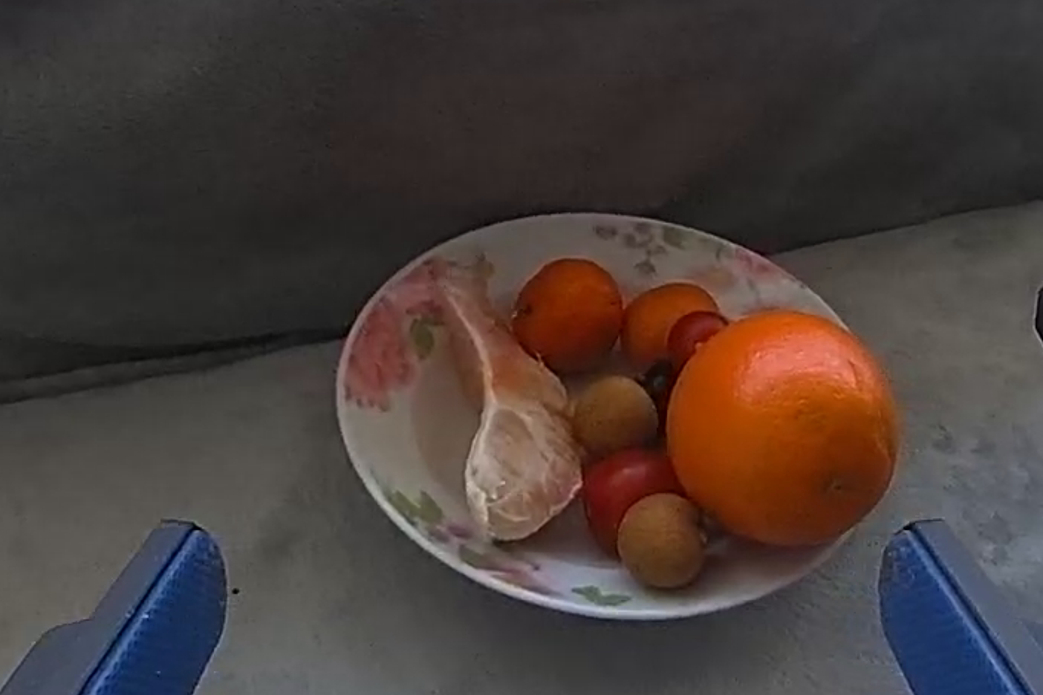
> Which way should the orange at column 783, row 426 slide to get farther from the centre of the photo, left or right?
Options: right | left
right
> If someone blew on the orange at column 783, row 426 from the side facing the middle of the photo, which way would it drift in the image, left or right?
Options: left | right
right
